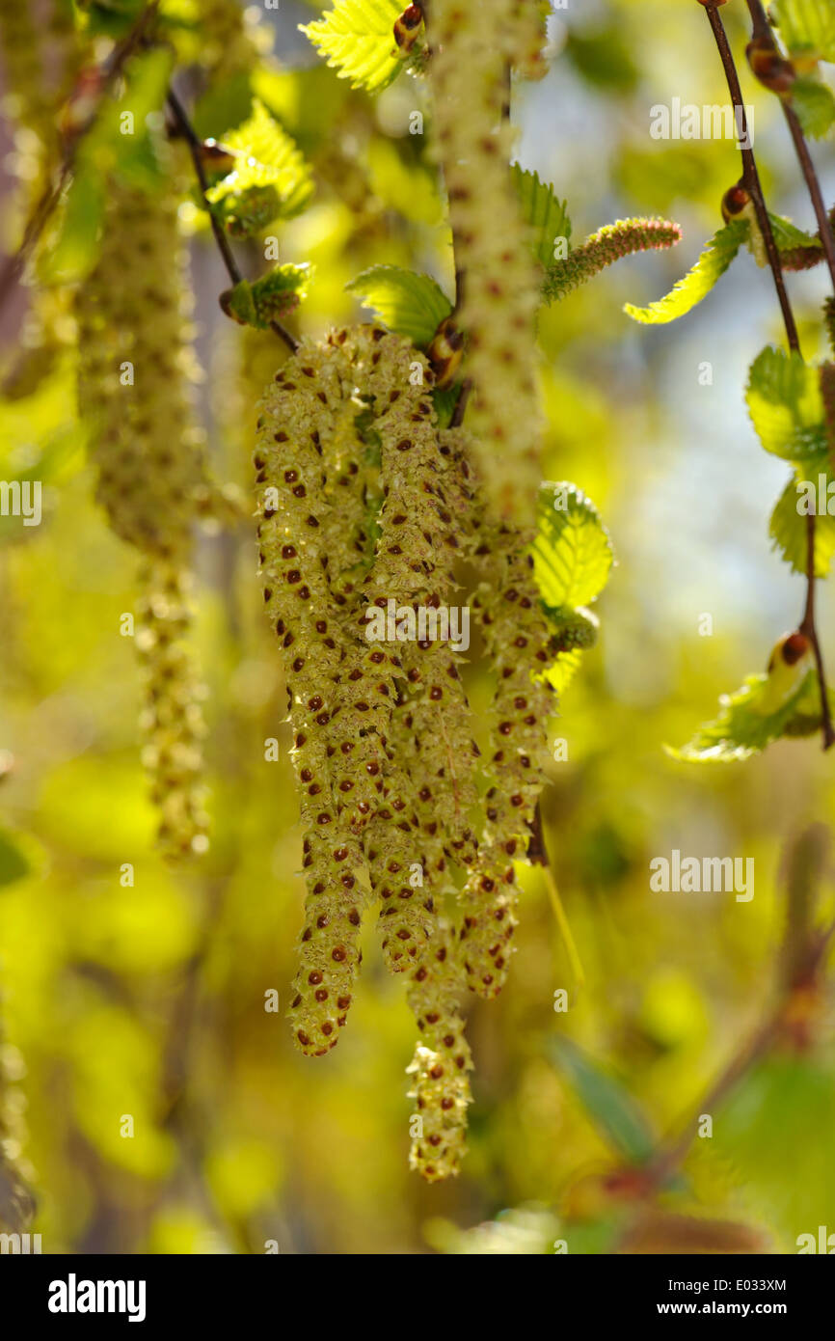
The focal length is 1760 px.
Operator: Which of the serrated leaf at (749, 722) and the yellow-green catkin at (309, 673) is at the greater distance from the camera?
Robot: Probably the serrated leaf.
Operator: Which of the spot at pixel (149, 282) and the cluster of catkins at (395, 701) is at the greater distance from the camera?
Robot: Probably the spot at pixel (149, 282).
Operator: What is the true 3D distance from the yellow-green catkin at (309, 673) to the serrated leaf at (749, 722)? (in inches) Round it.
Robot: Best guess: 2 inches.
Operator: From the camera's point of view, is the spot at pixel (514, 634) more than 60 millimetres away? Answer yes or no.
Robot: yes
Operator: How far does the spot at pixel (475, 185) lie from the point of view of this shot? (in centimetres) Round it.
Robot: Somewhere near 10 centimetres.
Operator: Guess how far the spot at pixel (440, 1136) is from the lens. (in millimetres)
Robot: Maybe 124 millimetres.
